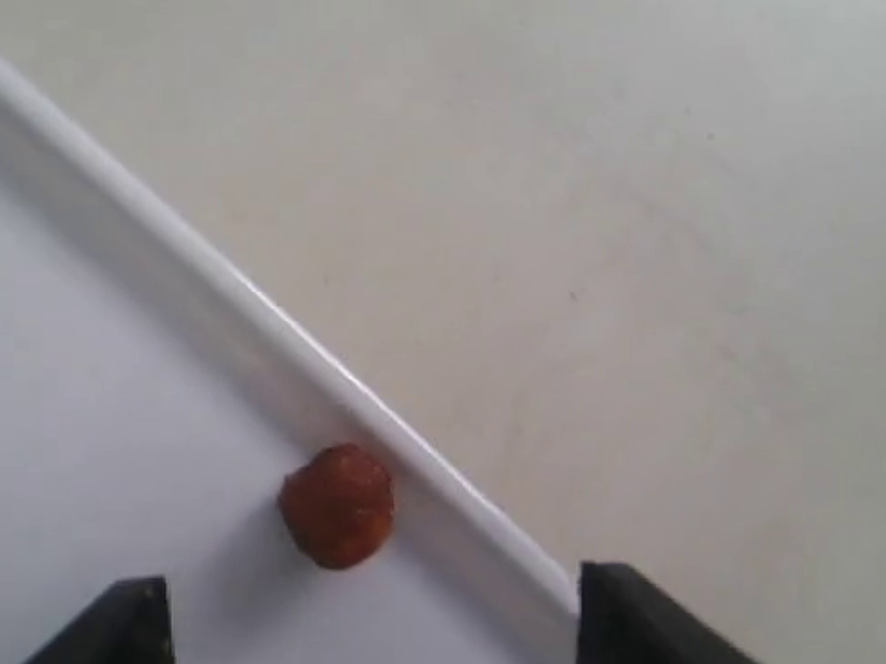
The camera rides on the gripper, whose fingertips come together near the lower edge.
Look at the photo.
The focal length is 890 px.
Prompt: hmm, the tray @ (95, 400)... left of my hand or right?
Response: left

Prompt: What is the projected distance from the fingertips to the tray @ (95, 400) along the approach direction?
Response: 8 centimeters

